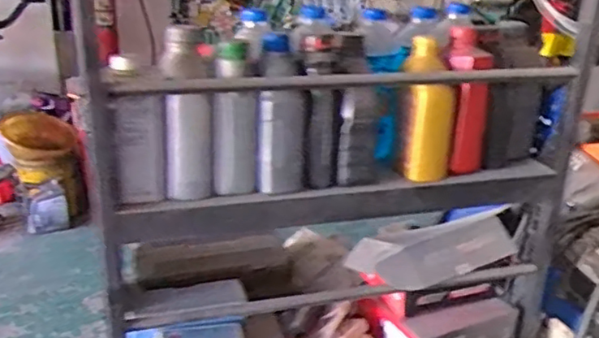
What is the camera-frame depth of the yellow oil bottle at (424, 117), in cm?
94.3
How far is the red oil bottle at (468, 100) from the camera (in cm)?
95.4
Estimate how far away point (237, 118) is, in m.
0.825
